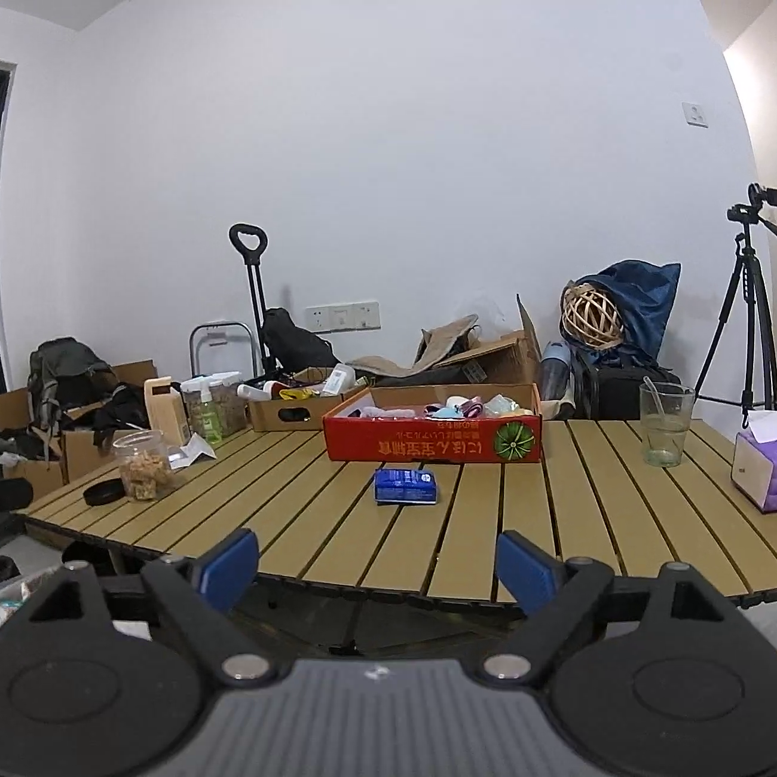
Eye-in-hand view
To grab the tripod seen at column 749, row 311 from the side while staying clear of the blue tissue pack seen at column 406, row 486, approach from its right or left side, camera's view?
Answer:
right
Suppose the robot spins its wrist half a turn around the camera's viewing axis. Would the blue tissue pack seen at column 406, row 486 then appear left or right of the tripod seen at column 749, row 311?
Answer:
right
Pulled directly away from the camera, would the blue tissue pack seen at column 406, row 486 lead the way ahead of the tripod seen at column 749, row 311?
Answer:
no
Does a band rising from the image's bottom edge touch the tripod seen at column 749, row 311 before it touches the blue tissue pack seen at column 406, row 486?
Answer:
no
